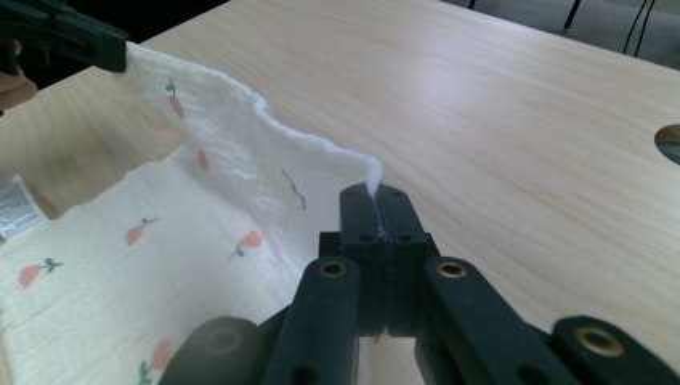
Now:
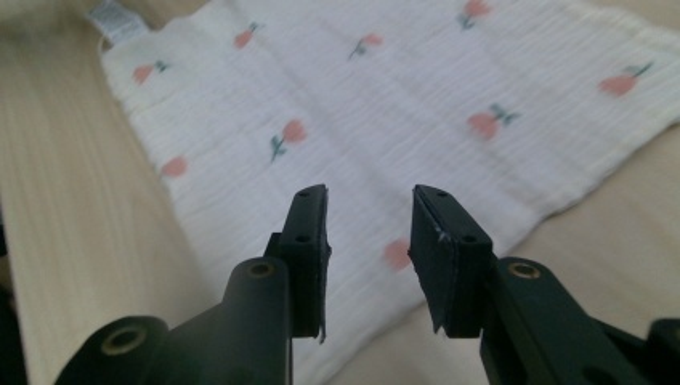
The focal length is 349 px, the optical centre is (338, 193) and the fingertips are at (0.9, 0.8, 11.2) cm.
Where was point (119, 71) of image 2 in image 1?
[5, 274]
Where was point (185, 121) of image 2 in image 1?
[60, 337]
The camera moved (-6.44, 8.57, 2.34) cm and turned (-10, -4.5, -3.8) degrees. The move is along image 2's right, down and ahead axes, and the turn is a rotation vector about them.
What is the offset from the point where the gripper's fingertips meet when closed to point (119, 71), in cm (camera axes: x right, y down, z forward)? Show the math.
Same point in image 1: (5, 274)
Lens distortion: small
Without the rotation = (5, 274) rotated by (10, 4.5, 3.8) degrees = (57, 189)
Parallax in y = 189 - 71 = 118 px
Pixels from centre = 189 - 193 = -4 px
Depth = (focal length * move down - pixels from centre * move ahead) / parallax = (349 * 8.57 - (-4) * 2.34) / 118 = (2990.93 - (-9.36)) / 118 = 3000.29 / 118 = 25.4 cm
Right of the camera: about -16.1 cm
Down from the camera: about -9.0 cm
From the fingertips = (right, down, depth) - fingertips = (-16.1, -9.0, 25.4) - (0.9, 0.8, 11.2) = (-17.0, -9.8, 14.2) cm
Between the fingers? no
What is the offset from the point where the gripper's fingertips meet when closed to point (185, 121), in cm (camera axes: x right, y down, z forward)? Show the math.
Same point in image 1: (60, 337)
Lens distortion: small
Without the rotation = (60, 337) rotated by (10, 4.5, 3.8) degrees = (108, 248)
Parallax in y = 248 - 121 = 127 px
Pixels from centre = 248 - 193 = 55 px
Depth = (focal length * move down - pixels from centre * move ahead) / parallax = (349 * 8.57 - 55 * 2.34) / 127 = (2990.93 - 128.7) / 127 = 2862.23 / 127 = 22.5 cm
Right of the camera = (x - centre x) * depth / focal length = (185 - 338) * 22.5 / 349 = -9.9 cm
Down from the camera = (y - centre y) * depth / focal length = (121 - 193) * 22.5 / 349 = -4.6 cm
From the fingertips = (right, down, depth) - fingertips = (-9.9, -4.6, 22.5) - (0.9, 0.8, 11.2) = (-10.8, -5.4, 11.3) cm
Between the fingers? no
